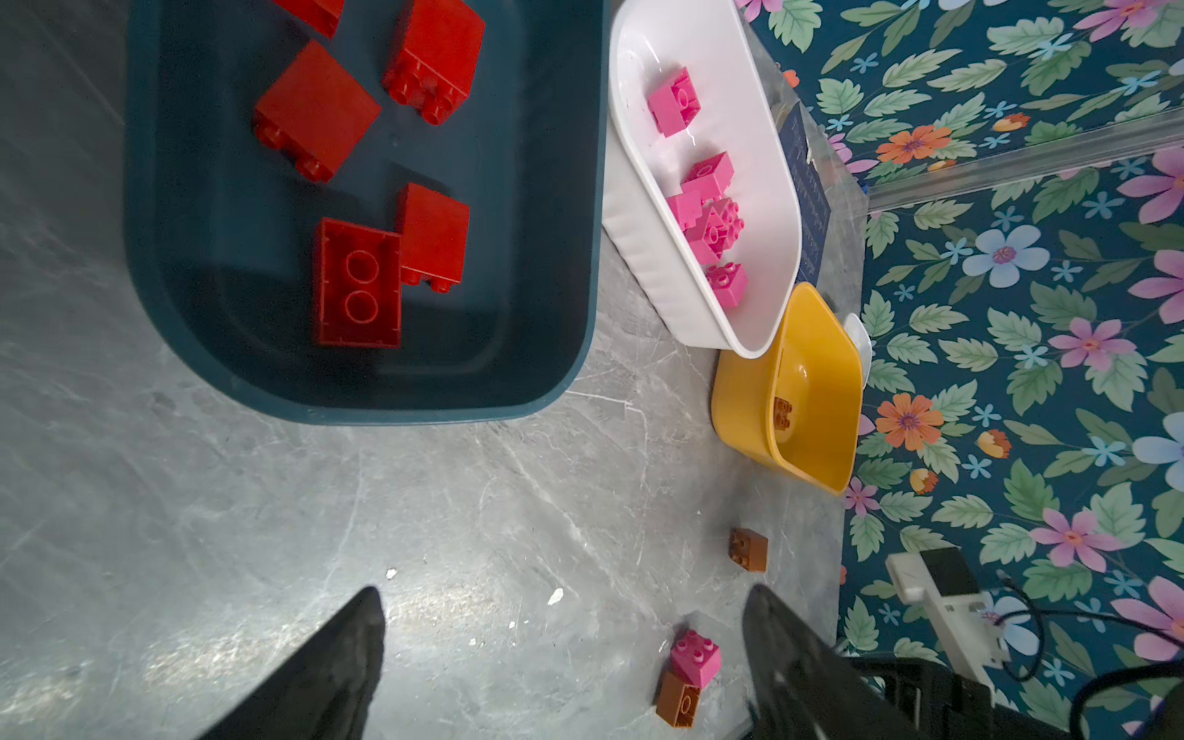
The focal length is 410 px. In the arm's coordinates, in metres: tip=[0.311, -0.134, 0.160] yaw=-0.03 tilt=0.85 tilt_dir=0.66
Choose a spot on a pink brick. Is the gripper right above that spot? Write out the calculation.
Pink brick: at (697, 658)
Where the gripper would land: (380, 488)
Offset right in the image ≈ 0.250 m
Offset up in the image ≈ -0.171 m
Image right, in the arm's axes = (cos(yaw), sin(yaw)) = (cos(-0.03), sin(-0.03)) = (1.000, -0.030)
Image up, in the arm's axes = (-sin(yaw), cos(yaw)) = (0.030, 1.000)
Move = offset right · image right + offset up · image up = 0.250 · (1.000, -0.030) + (-0.171) · (0.030, 1.000) = (0.245, -0.179) m
Goal = tip + move = (0.311, -0.134) + (0.245, -0.179) = (0.556, -0.313) m
Distance to move = √(0.245² + (-0.179)²) = 0.303 m
Lined up (within 0.02 m)? 0.303 ≥ 0.02, so no
